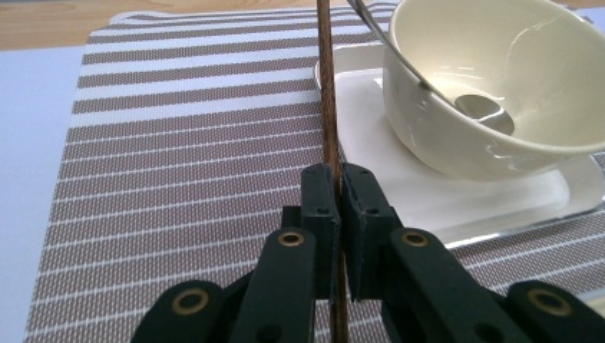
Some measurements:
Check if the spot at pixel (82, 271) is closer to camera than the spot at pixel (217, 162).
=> Yes
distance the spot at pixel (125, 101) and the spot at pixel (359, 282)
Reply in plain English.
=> I get 19.6 centimetres.
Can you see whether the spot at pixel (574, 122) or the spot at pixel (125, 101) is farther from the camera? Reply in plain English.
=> I think the spot at pixel (125, 101).
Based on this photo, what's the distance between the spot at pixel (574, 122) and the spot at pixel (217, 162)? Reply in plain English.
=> Around 19.8 centimetres, point to point.
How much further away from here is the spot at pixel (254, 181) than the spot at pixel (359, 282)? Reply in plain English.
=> The spot at pixel (254, 181) sits 10.1 centimetres further back.
